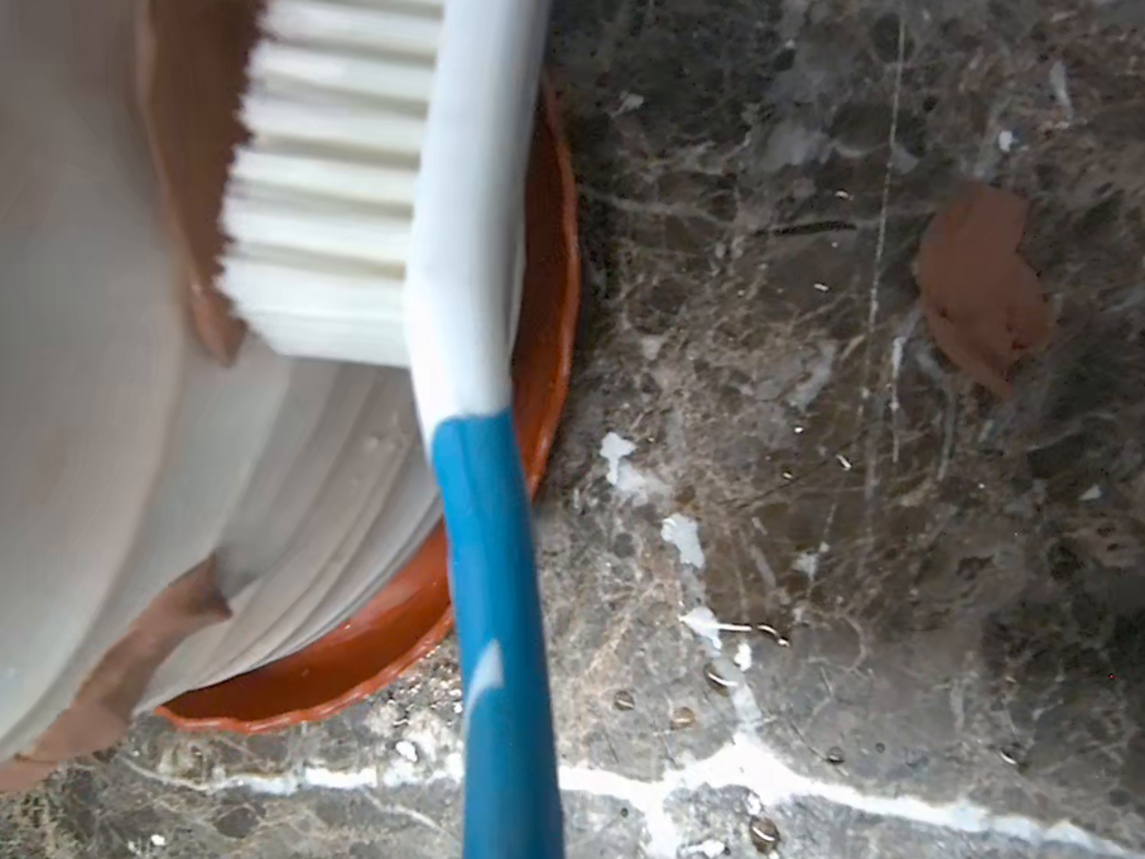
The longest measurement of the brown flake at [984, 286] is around 1.6 inches.
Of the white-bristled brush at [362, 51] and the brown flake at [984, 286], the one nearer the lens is the white-bristled brush.
